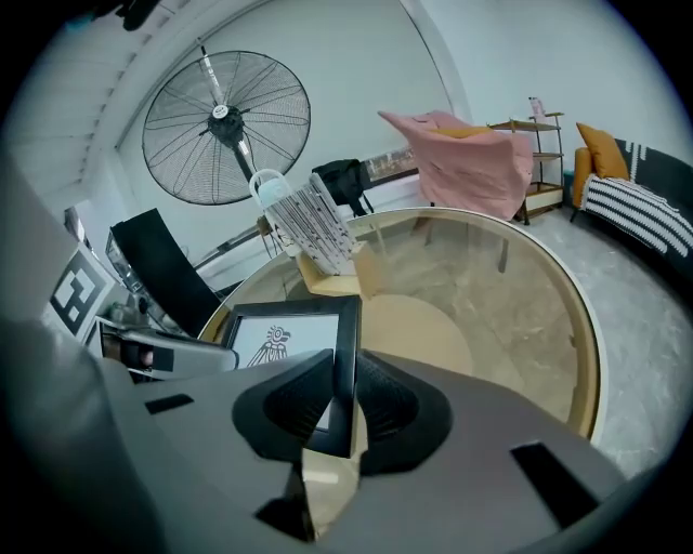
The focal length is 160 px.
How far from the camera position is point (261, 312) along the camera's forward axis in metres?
0.138

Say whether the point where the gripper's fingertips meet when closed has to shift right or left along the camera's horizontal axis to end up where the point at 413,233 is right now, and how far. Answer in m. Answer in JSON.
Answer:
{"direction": "right", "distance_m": 0.167}

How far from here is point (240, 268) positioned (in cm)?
138.0

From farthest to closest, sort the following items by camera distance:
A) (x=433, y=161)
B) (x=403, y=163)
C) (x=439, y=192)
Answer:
(x=403, y=163), (x=439, y=192), (x=433, y=161)

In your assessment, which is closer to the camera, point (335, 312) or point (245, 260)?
point (335, 312)

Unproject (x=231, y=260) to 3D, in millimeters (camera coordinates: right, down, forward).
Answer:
(-1076, -112, 1331)

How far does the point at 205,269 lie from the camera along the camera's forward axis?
1399 millimetres

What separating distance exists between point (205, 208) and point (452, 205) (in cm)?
199.9

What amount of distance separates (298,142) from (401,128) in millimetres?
506

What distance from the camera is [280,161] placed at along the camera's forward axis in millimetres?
611

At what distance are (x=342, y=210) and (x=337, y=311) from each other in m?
1.116

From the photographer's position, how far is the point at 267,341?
0.126 m

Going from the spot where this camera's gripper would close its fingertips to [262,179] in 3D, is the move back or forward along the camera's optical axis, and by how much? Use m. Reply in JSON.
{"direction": "forward", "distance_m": 0.208}

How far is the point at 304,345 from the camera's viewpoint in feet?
0.382

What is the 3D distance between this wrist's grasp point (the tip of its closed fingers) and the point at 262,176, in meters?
0.383

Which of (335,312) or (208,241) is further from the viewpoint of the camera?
(208,241)

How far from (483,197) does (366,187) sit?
34.75 inches

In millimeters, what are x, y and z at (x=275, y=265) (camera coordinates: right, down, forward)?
(-199, -19, 434)

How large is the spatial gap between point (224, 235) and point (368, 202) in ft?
4.683

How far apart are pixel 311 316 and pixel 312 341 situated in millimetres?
19

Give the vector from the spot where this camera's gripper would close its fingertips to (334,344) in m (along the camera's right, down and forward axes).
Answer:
(-0.002, -0.001, 0.005)

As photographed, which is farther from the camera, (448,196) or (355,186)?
(355,186)

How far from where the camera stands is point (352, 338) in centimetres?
11.0

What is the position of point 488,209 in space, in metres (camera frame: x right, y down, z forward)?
(0.634, -0.282, 0.570)

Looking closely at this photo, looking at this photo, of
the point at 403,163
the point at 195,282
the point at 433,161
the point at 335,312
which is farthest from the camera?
the point at 403,163

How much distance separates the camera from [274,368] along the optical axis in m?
0.069

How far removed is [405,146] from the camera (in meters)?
1.051
